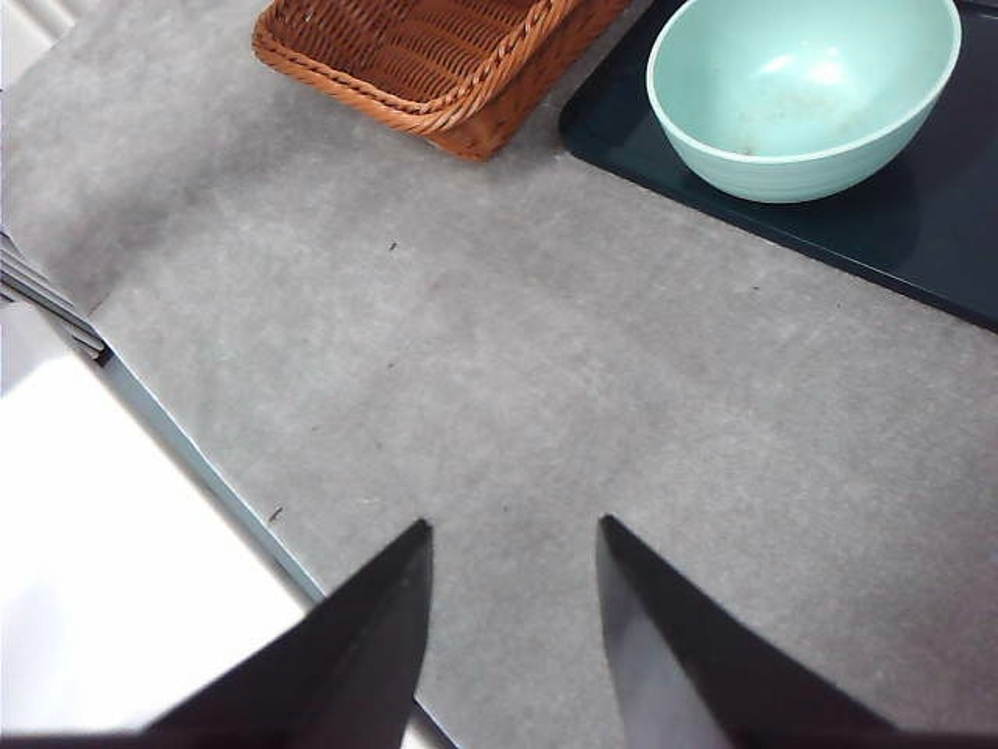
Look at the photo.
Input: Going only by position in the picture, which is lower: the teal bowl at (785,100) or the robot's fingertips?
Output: In the picture, the robot's fingertips appear lower than the teal bowl at (785,100).
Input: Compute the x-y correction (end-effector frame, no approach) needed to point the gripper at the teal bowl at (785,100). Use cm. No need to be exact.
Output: 13 cm right and 7 cm up in the gripper's own frame.
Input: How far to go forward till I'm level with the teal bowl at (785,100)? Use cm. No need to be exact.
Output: 27 cm in the pointing direction.
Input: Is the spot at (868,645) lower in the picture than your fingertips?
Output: Yes.
